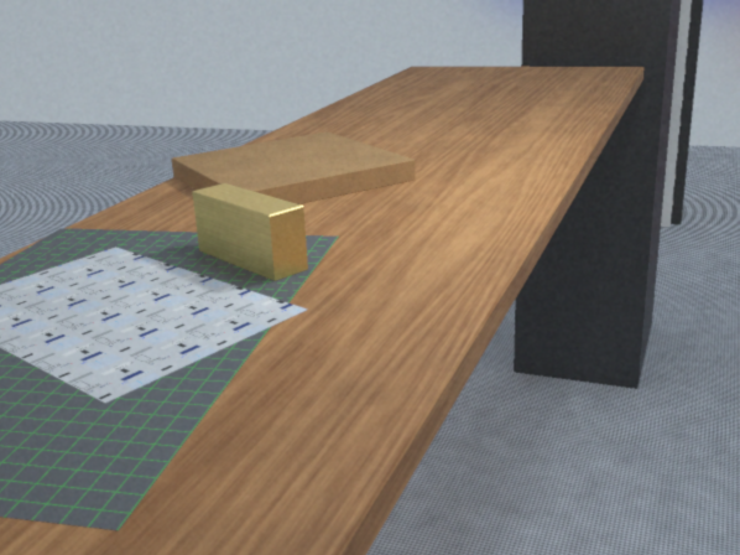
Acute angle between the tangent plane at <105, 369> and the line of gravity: 90°
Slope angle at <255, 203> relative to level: 1°
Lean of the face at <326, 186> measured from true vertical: 0°
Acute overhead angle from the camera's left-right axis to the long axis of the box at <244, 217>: 47°
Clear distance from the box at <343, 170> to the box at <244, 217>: 9.5 cm
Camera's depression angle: 21°
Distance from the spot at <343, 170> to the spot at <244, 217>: 29.5 cm
